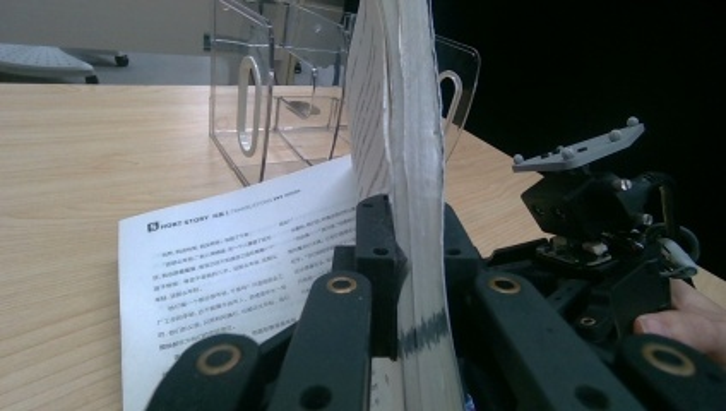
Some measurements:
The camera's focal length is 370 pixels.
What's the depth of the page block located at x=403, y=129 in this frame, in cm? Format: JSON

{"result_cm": 8.3}

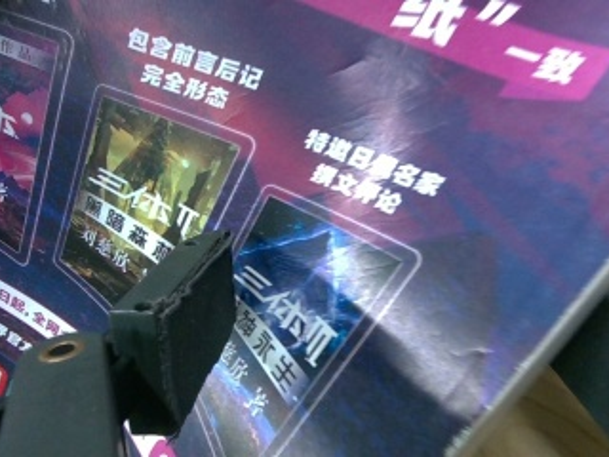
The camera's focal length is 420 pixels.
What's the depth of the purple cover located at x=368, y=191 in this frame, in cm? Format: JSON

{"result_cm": 9.5}

